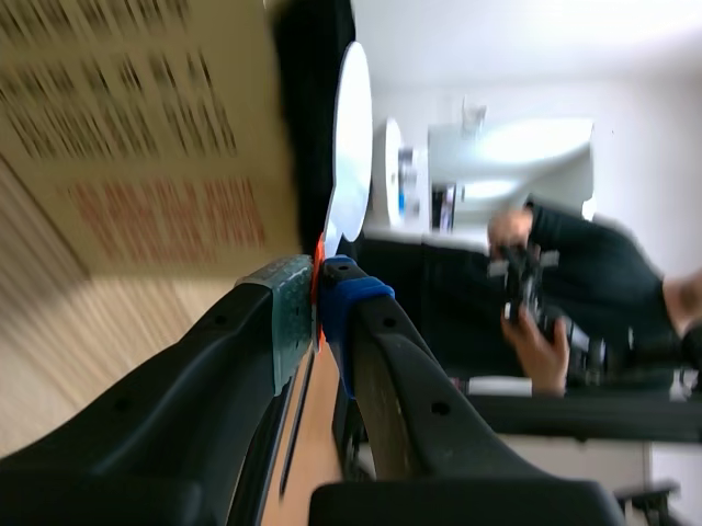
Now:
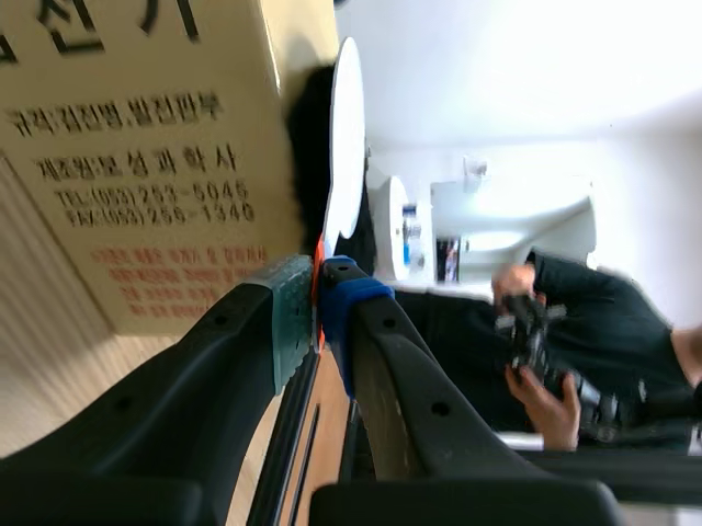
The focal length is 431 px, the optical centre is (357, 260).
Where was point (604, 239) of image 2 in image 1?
[603, 187]
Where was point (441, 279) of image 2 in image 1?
[436, 226]
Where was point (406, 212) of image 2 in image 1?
[402, 157]
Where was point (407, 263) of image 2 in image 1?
[402, 210]
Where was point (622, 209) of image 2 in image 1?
[622, 156]
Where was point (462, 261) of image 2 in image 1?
[457, 207]
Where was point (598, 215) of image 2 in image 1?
[597, 161]
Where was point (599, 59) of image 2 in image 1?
out of view
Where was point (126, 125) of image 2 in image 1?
[78, 31]
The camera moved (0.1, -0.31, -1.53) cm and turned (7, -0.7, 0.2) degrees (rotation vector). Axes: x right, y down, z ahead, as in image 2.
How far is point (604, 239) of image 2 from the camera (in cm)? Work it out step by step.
In image 1: (603, 187)
Lens distortion: small
With the camera's turn undone = (603, 187) rotated by (-7, 0.7, -0.2) degrees = (607, 239)
Disparity in x = 607 - 604 = 3 px, too small to triangulate
Depth by eye ≈ 228.8 cm
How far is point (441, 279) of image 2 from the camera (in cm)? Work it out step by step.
In image 1: (436, 226)
Lens distortion: small
With the camera's turn undone = (436, 226) rotated by (-7, 0.7, -0.2) degrees = (441, 278)
Disparity in y = 278 - 279 = -1 px, too small to triangulate
Depth by eye ≈ 281.9 cm
